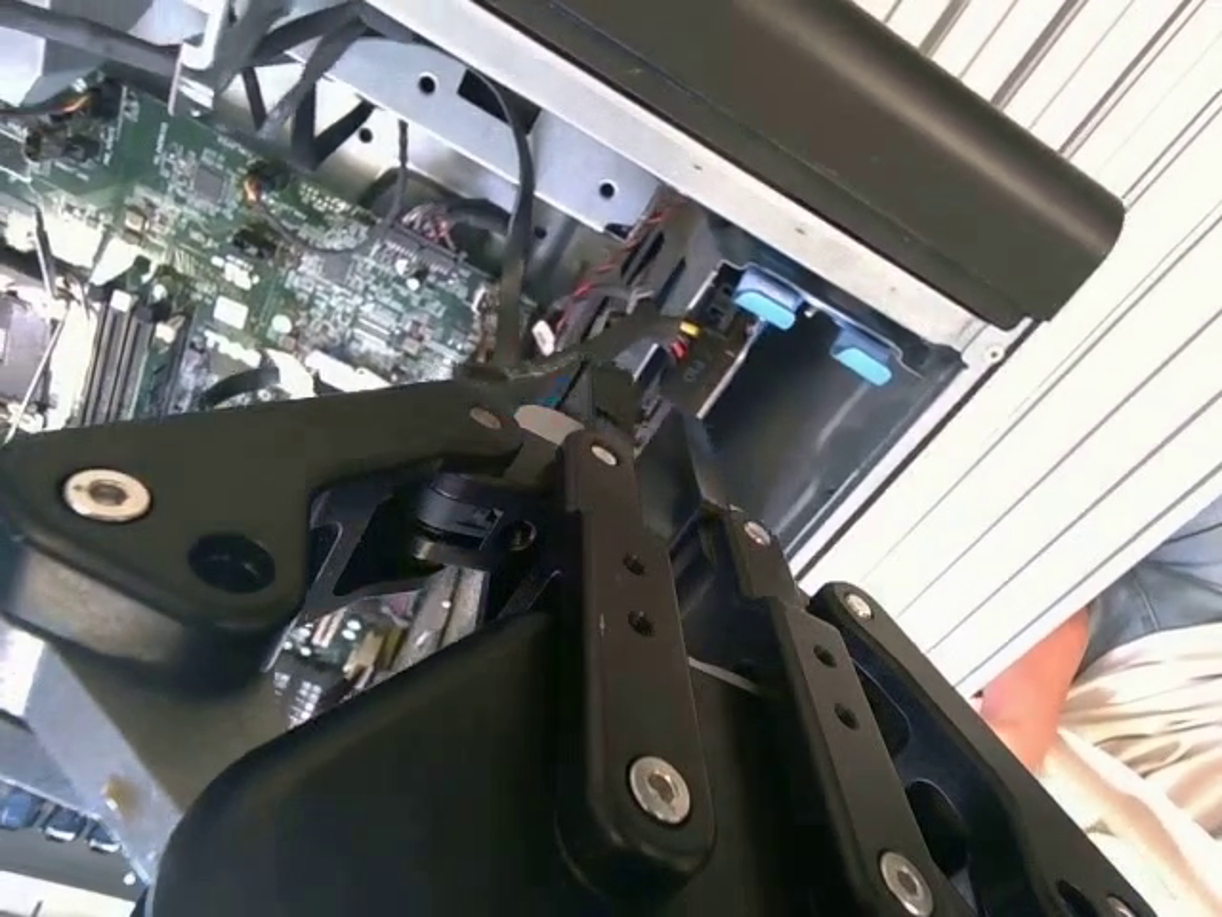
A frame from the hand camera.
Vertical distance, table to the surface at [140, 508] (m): 0.283
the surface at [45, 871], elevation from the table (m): 0.151
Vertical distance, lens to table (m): 0.337
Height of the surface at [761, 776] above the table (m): 0.289
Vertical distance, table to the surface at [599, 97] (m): 0.165
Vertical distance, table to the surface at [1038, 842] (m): 0.293
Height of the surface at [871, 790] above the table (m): 0.294
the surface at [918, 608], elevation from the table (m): 0.000
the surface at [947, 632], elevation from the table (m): 0.000
